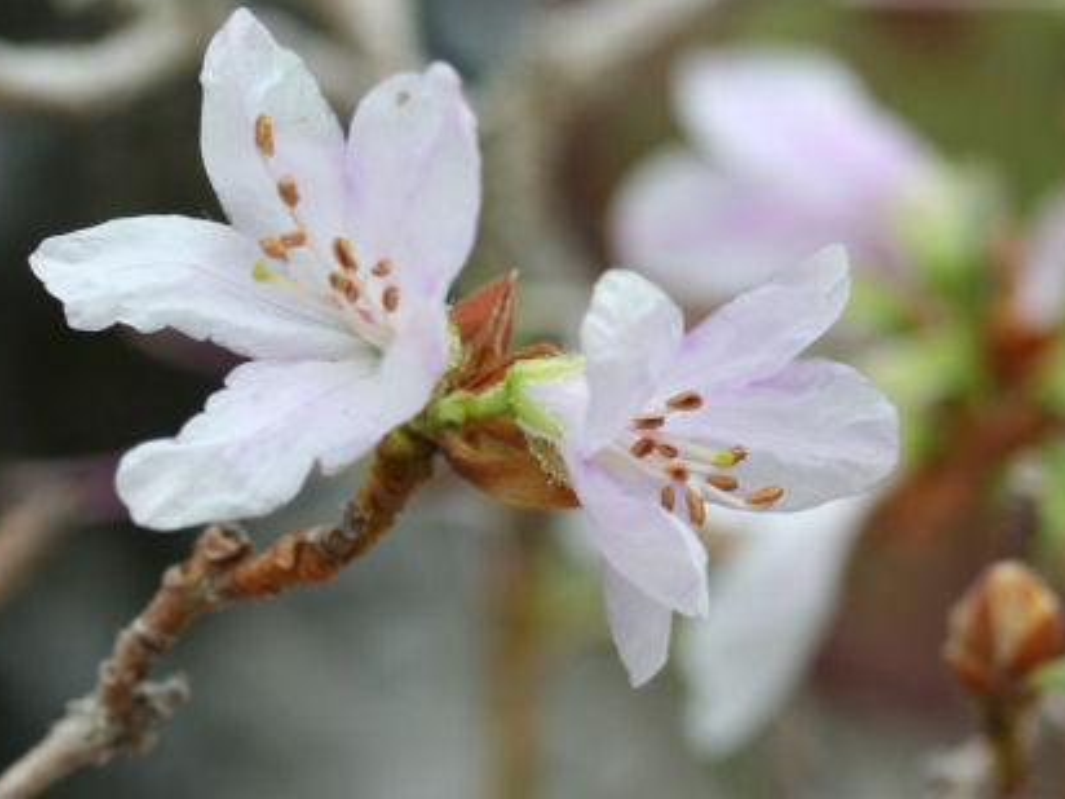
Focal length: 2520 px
Identify the one closer to the camera: the reddish bud scale at x=1004, y=632 or the pink-tinged petal at x=184, y=288.
A: the reddish bud scale B: the pink-tinged petal
=> B
Report the depth value at the rhododendron flower at x=290, y=275.
A: 6.2 cm B: 16.5 cm C: 10.1 cm
=> B
Estimate depth: pixel x=365, y=202.
A: 28.4 cm B: 16.2 cm
=> B
i need the depth for pixel x=140, y=303
A: 15.5 cm B: 30.4 cm
=> A
